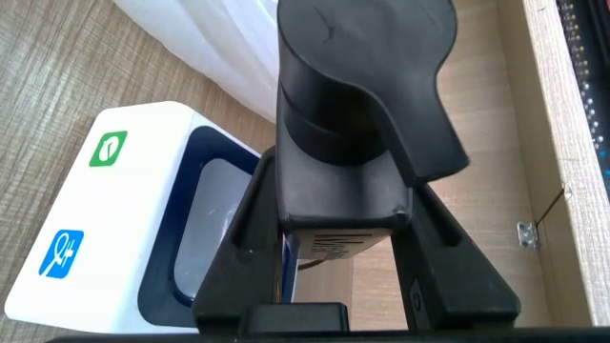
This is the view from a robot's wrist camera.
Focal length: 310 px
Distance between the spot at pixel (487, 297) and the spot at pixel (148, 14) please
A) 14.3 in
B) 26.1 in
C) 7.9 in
C

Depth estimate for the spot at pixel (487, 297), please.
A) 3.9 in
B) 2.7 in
B

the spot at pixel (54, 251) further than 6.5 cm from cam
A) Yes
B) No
A

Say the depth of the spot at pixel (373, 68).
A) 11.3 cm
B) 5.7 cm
B

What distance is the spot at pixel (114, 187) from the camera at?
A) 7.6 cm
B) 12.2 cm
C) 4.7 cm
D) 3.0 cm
B

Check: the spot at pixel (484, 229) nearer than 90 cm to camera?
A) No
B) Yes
B

